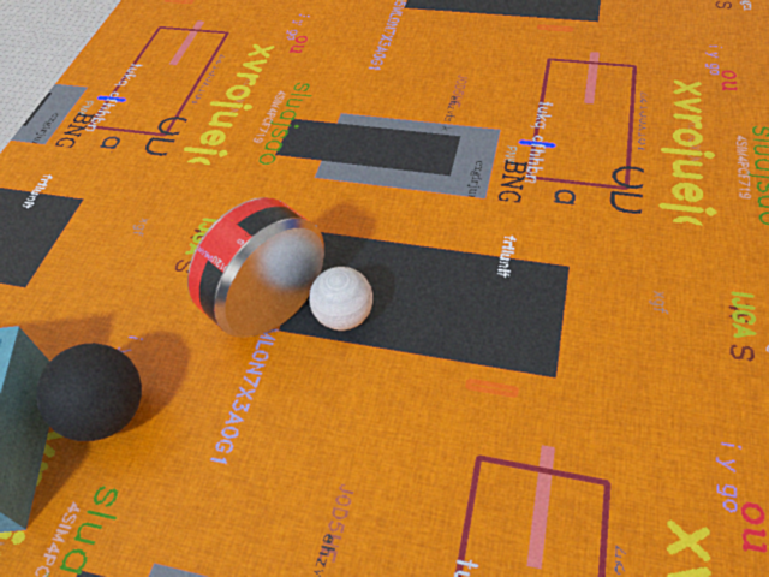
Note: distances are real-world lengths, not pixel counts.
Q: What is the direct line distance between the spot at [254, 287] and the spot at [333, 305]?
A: 0.049 m
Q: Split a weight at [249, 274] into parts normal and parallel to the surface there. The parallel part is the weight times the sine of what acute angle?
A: 90°
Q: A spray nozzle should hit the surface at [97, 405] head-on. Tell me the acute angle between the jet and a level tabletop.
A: 34°
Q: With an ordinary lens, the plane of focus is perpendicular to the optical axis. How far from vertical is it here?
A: 53°
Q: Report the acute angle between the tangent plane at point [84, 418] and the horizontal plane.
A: 64°
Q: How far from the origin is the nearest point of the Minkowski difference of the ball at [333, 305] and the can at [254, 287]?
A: 0.004 m
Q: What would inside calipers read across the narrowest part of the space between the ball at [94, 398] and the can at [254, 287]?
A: 0.049 m
